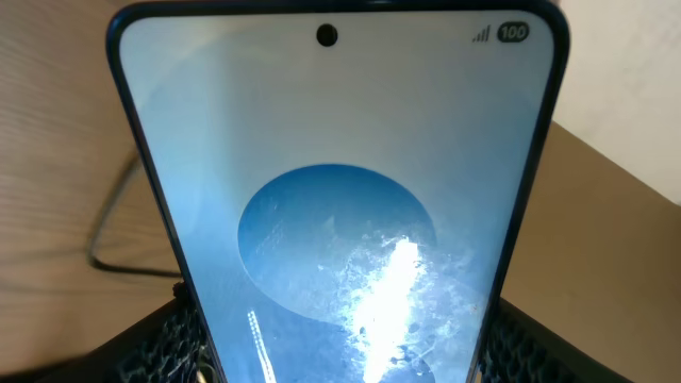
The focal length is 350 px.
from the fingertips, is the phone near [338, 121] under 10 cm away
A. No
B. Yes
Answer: B
